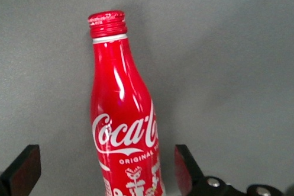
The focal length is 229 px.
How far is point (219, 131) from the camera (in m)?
0.213
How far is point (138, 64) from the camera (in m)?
0.202
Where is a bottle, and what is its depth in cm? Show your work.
Location: (123, 123)
Endpoints: (90, 117), (155, 109)
Span in pixels = √((155 - 90)² + (117 - 109)²) = 65 px
True span ≈ 4.7 cm
Depth = focal length · true span / span in pixels = 229 · 4.7 / 65 = 16.6 cm
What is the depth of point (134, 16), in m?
0.195
